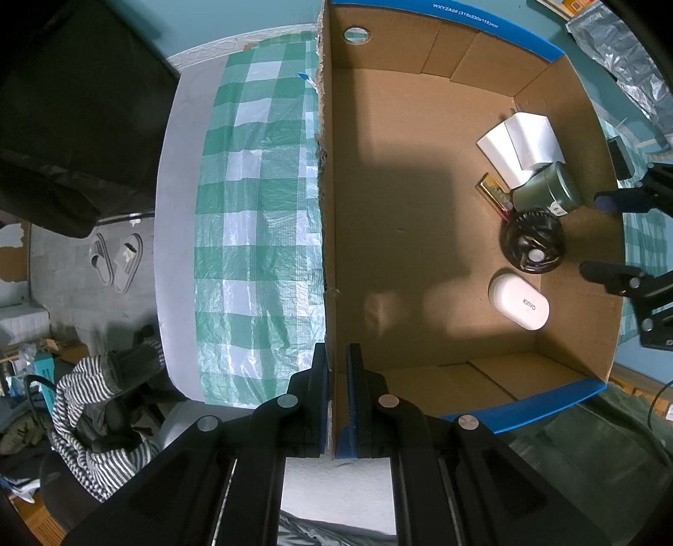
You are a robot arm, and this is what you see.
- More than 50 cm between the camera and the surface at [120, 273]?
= Yes.
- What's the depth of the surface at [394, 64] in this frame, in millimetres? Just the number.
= 195
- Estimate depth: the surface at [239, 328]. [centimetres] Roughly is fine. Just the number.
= 22
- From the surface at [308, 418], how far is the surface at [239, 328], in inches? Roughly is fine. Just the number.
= 6
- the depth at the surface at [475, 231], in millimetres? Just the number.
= 212
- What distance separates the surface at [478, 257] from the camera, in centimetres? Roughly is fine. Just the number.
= 21
